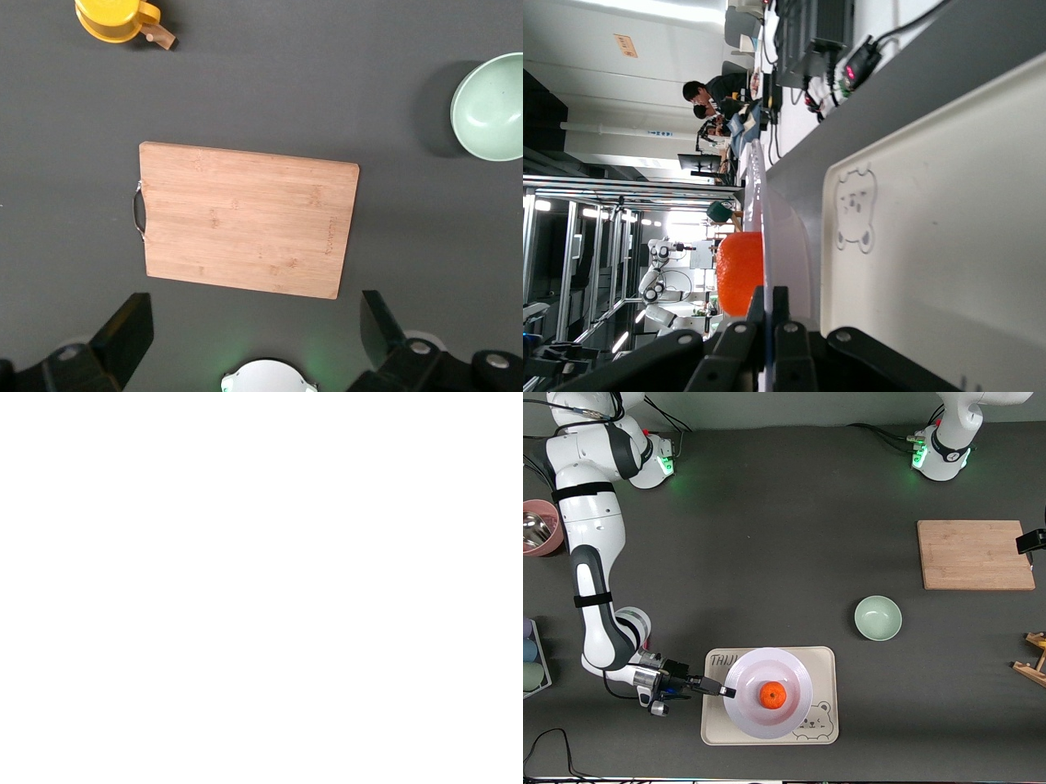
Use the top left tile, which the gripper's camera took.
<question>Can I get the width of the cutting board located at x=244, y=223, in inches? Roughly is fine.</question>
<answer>13</answer>
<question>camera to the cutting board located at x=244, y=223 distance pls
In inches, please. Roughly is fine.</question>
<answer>22</answer>
